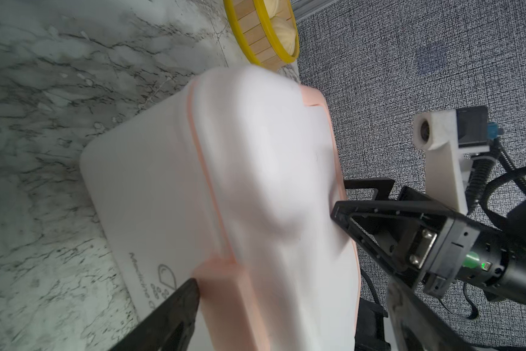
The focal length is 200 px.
How would you describe where the peach latch at pixel <221, 280> is, relative to the fingers, on all three gripper axes? In centimetres, please. Use signs: + is right and down and forward.

(-3.0, -0.8, -0.2)

